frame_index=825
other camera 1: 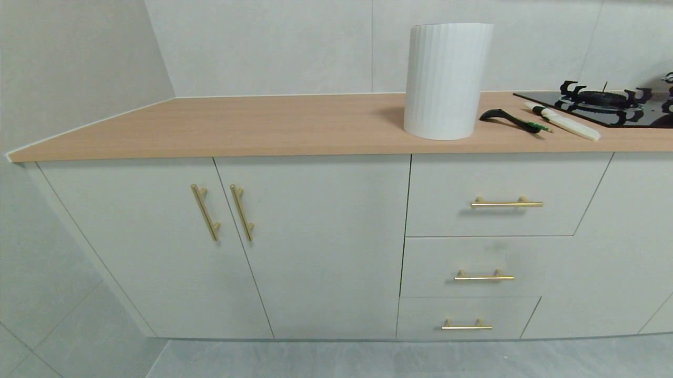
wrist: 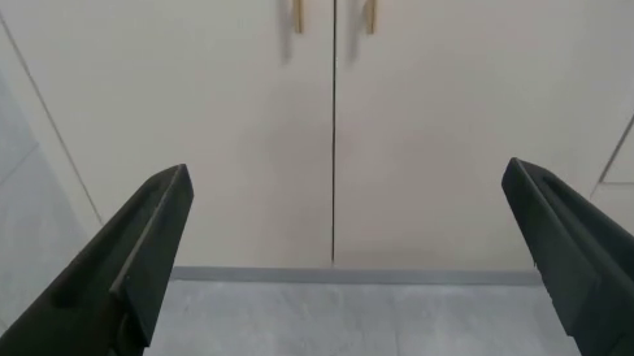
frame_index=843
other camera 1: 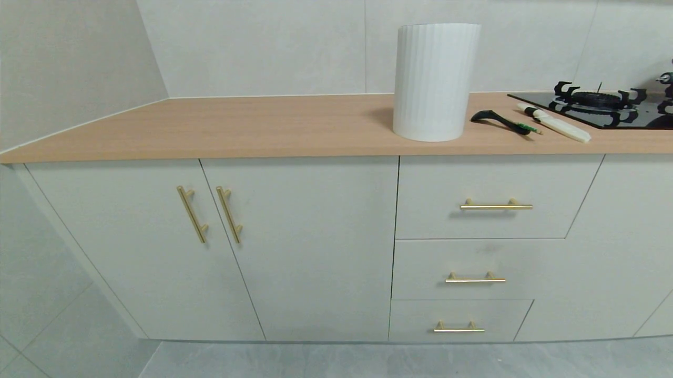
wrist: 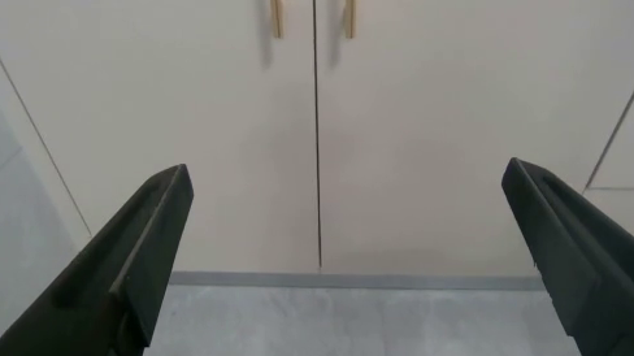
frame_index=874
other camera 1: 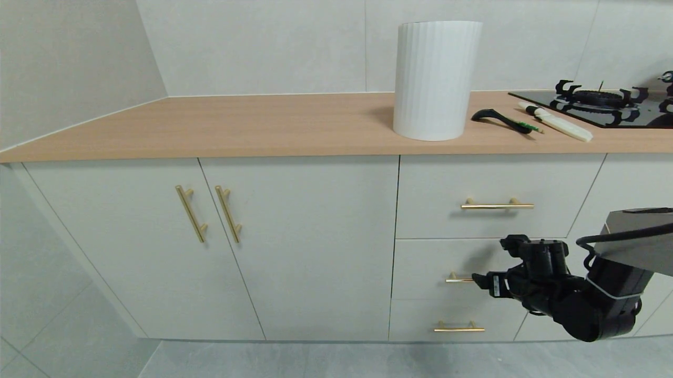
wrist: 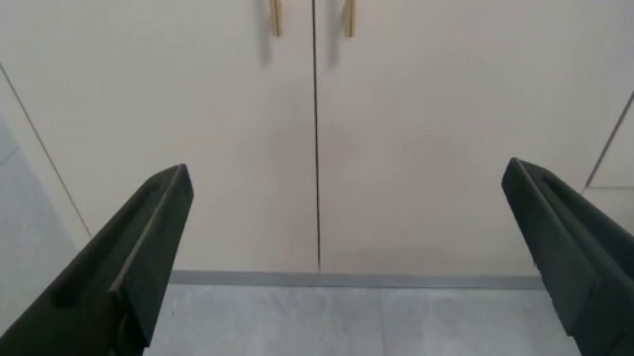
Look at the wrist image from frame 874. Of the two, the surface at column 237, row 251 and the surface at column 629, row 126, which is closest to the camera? the surface at column 629, row 126
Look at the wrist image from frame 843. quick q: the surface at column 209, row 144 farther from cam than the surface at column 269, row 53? yes
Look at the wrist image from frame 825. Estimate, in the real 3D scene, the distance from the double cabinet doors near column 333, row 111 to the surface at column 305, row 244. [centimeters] 26.6 cm
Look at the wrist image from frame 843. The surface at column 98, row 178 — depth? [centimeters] 64.0 cm
